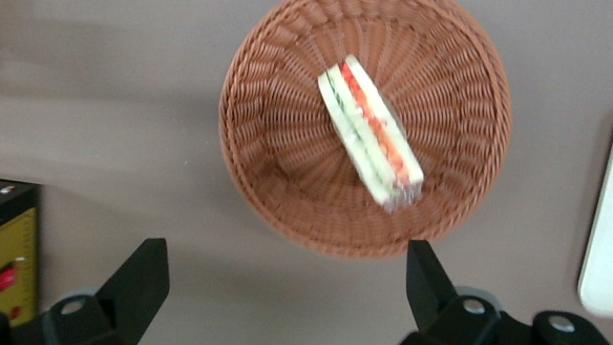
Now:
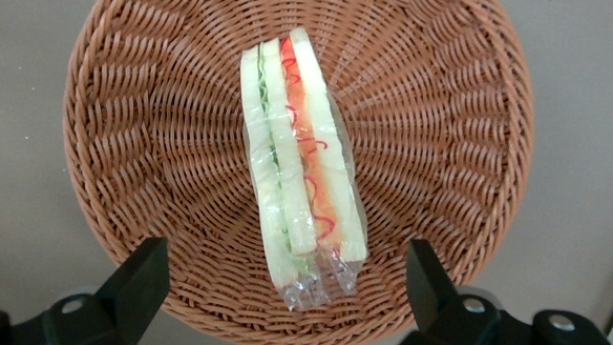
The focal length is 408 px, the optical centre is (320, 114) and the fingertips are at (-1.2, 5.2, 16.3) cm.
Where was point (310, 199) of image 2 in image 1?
[385, 154]
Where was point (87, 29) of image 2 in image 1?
[226, 86]
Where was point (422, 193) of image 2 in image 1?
[448, 141]
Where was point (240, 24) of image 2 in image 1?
[310, 60]
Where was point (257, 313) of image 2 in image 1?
[359, 239]
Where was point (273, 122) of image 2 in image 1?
[351, 116]
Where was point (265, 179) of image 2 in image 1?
[357, 149]
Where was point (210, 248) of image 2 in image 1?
[318, 208]
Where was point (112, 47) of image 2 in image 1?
[241, 93]
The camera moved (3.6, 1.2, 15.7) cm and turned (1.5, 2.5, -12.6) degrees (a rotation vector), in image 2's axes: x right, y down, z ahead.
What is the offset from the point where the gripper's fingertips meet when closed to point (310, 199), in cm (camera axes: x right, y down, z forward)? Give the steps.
Match in image 1: (385, 154)
Lens distortion: small
Without the rotation = (385, 154) rotated by (-1.5, -2.5, 12.6) degrees = (356, 176)
Disparity in x = 356 - 310 = 46 px
Pixels from centre = 356 - 320 = 36 px
Depth = (focal length · move right - pixels from centre · move ahead) / disparity = (408 · 3.6 - 36 · 15.7) / 46 = (1468.8 - 565.2) / 46 = 903.6 / 46 = 19.6 cm
Right of the camera = (x - centre x) · depth / focal length = (310 - 320) · 19.6 / 408 = -0.5 cm
Down from the camera = (y - centre y) · depth / focal length = (199 - 114) · 19.6 / 408 = 4.1 cm
From the fingertips = (right, down, depth) - fingertips = (-0.5, 4.1, 19.6) - (-1.2, 5.2, 16.3) = (0.7, -1.1, 3.3) cm
Would closing now pinch that exact spot? no
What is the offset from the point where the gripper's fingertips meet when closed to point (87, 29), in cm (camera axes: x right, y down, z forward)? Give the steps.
Match in image 1: (226, 86)
Lens distortion: small
Without the rotation = (226, 86) rotated by (-1.5, -2.5, 12.6) degrees = (215, 74)
Disparity in x = 215 - 87 = 128 px
Pixels from centre = 215 - 320 = -105 px
Depth = (focal length · move right - pixels from centre · move ahead) / disparity = (408 · 3.6 - (-105) · 15.7) / 128 = (1468.8 - (-1648.5)) / 128 = 3117.3 / 128 = 24.4 cm
Right of the camera ≈ -14.1 cm
Down from the camera ≈ -5.1 cm
From the fingertips = (right, down, depth) - fingertips = (-14.1, -5.1, 24.4) - (-1.2, 5.2, 16.3) = (-12.9, -10.3, 8.1) cm
Would closing now pinch that exact spot? no
